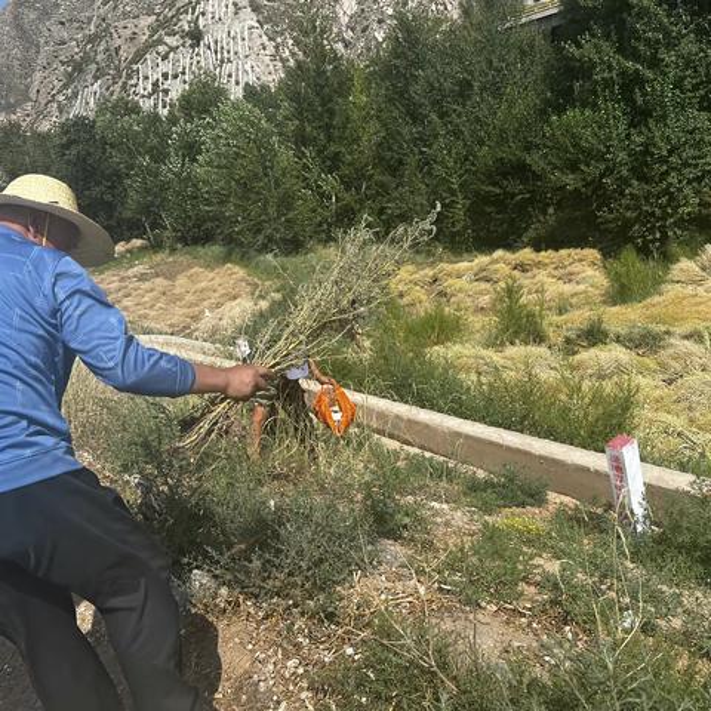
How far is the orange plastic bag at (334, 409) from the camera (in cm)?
433.2
